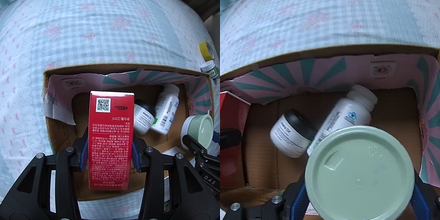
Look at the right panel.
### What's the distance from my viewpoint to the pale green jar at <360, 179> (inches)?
It's roughly 3.2 inches from the lens.

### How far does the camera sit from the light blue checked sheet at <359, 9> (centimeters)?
About 25.4 centimeters from the camera.

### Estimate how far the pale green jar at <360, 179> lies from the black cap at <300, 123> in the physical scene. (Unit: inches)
I'd say 4.5 inches.

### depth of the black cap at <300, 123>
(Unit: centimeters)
About 18.0 centimeters.

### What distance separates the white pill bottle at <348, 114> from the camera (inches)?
The camera is 6.6 inches from the white pill bottle at <348, 114>.

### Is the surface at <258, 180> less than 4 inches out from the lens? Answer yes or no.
no

